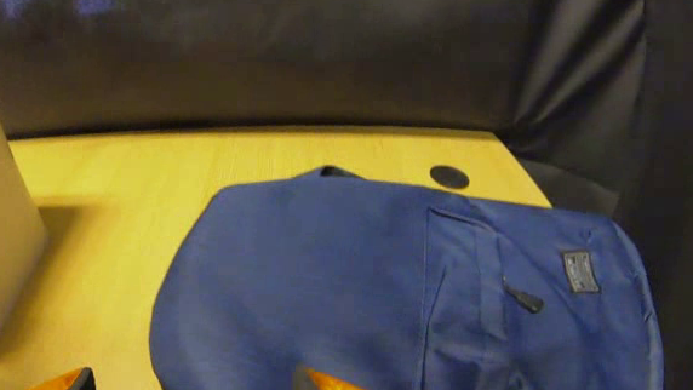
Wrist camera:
Operator: Looking at this photo, what's the depth of the surface at (x=10, y=76) in centimeters? Format: JSON
Robot: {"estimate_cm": 37}
Operator: Looking at this photo, what's the depth of the surface at (x=206, y=187) in centimeters? Format: JSON
Robot: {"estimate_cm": 44}
Operator: Looking at this photo, what's the depth of the surface at (x=4, y=274) in centimeters? Format: JSON
Robot: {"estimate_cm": 25}
Operator: Looking at this photo, what's the depth of the surface at (x=13, y=309) in centimeters? Format: JSON
Robot: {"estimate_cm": 25}
Operator: Looking at this photo, what's the depth of the schoolbag @ (x=393, y=304) in centimeters? Format: JSON
Robot: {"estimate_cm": 27}
Operator: Looking at this photo, what's the depth of the surface at (x=102, y=200) in centimeters? Format: JSON
Robot: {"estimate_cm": 40}
Operator: Check: the surface at (x=29, y=207) nearer than 20 cm to camera? Format: JSON
Robot: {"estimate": false}
